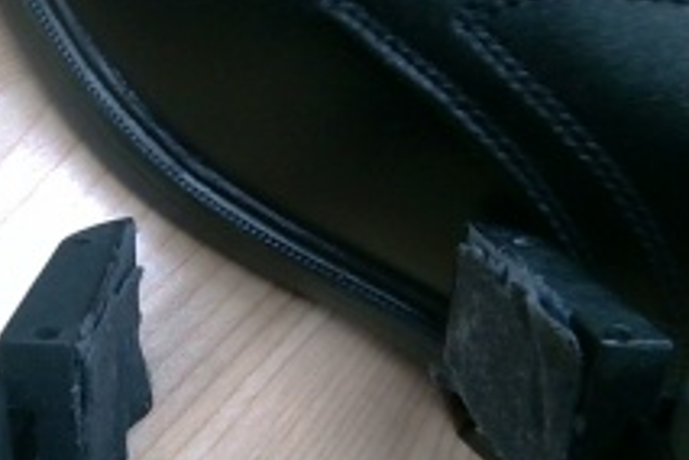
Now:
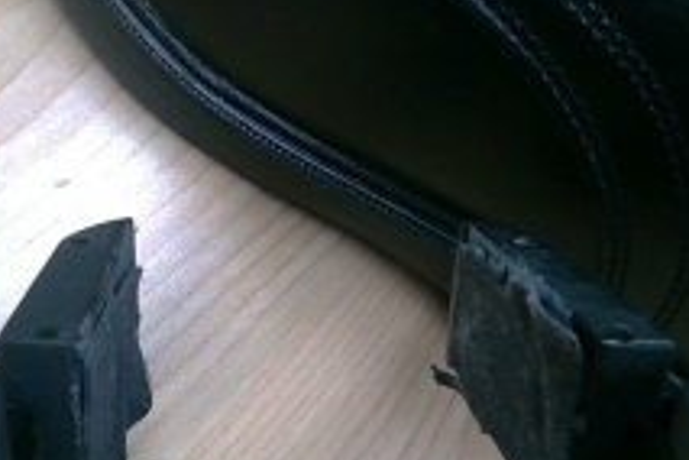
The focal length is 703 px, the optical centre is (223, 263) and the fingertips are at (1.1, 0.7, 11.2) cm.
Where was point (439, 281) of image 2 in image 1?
[422, 357]
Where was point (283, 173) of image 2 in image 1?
[270, 258]
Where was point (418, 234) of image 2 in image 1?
[407, 320]
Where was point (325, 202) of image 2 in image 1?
[311, 285]
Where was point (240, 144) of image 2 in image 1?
[228, 230]
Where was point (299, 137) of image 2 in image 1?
[287, 227]
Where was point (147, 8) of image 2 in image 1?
[132, 99]
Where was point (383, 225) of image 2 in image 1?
[368, 307]
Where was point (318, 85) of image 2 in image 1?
[305, 180]
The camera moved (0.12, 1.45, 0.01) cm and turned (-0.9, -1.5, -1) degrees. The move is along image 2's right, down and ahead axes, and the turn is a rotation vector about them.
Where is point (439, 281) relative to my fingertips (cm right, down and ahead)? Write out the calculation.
Same point in image 1: (422, 357)
Lens distortion: small
With the camera's turn undone = (422, 357) rotated by (0.9, 1.5, 1) degrees = (440, 350)
Parallax in y = 350 - 281 = 69 px
Pixels from centre = 350 - 263 = 87 px
Depth = (focal length * move down - pixels from centre * move ahead) / parallax = (703 * 1.45 - 87 * 0.01) / 69 = (1019.35 - 0.87) / 69 = 1018.48 / 69 = 14.8 cm
Right of the camera = (x - centre x) * depth / focal length = (439 - 223) * 14.8 / 703 = 4.5 cm
Down from the camera = (y - centre y) * depth / focal length = (281 - 263) * 14.8 / 703 = 0.4 cm
Offset = (right, down, depth) - fingertips = (4.5, 0.4, 14.8) - (1.1, 0.7, 11.2) = (3.4, -0.3, 3.6) cm
Between the fingers? no
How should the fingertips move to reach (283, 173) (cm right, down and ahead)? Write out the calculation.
Same point in image 1: (270, 258)
Lens distortion: small
With the camera's turn undone = (270, 258) rotated by (0.9, 1.5, 1) degrees = (289, 248)
Parallax in y = 248 - 173 = 75 px
Pixels from centre = 248 - 263 = -15 px
Depth = (focal length * move down - pixels from centre * move ahead) / parallax = (703 * 1.45 - (-15) * 0.01) / 75 = (1019.35 - (-0.15)) / 75 = 1019.5 / 75 = 13.6 cm
Right of the camera = (x - centre x) * depth / focal length = (283 - 223) * 13.6 / 703 = 1.2 cm
Down from the camera = (y - centre y) * depth / focal length = (173 - 263) * 13.6 / 703 = -1.7 cm
Offset = (right, down, depth) - fingertips = (1.2, -1.7, 13.6) - (1.1, 0.7, 11.2) = (0.1, -2.4, 2.4) cm
Between the fingers? no
